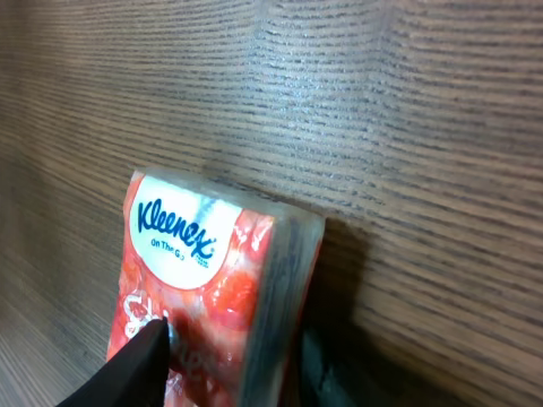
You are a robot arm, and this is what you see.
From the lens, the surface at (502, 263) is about 80 mm away.
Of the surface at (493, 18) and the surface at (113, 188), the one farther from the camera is the surface at (113, 188).
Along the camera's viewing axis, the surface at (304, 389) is 87 mm out.
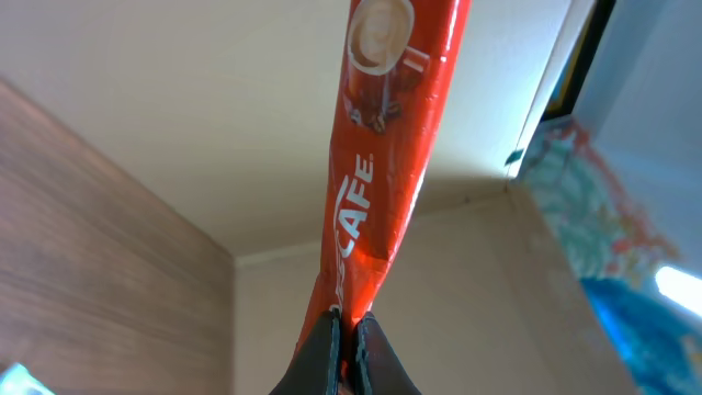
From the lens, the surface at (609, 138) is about 2271 mm away.
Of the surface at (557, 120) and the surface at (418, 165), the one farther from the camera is the surface at (557, 120).
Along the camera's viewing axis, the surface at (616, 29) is 2012 mm out.
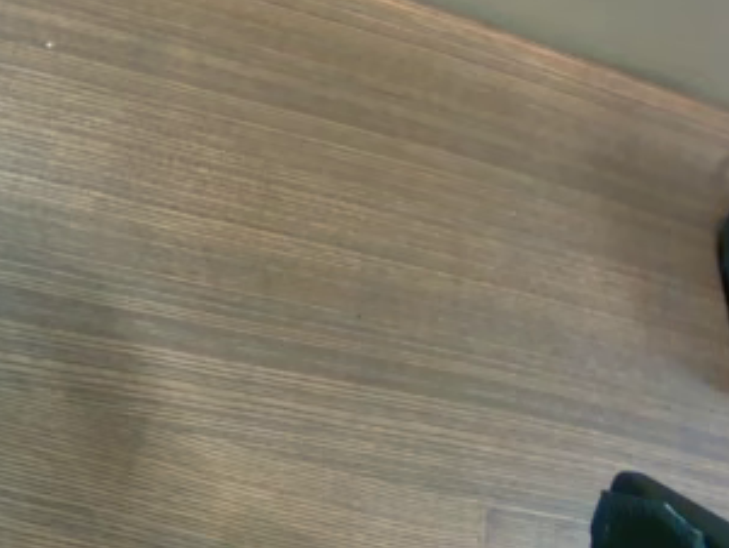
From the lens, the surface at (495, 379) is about 410 mm away.
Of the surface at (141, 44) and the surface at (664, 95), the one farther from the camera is the surface at (664, 95).
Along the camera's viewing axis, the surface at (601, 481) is 414 mm out.
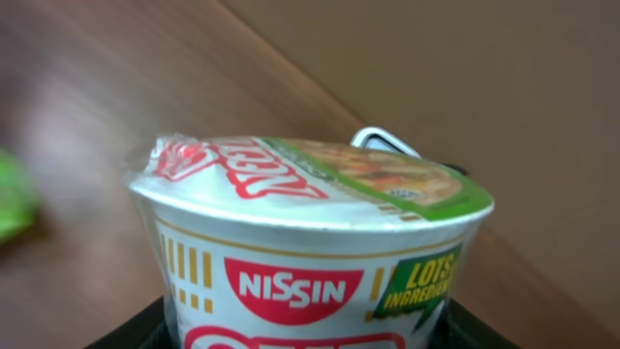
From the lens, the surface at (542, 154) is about 364 mm away.
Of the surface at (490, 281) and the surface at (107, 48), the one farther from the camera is the surface at (490, 281).
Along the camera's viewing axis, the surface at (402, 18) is 349 mm out.
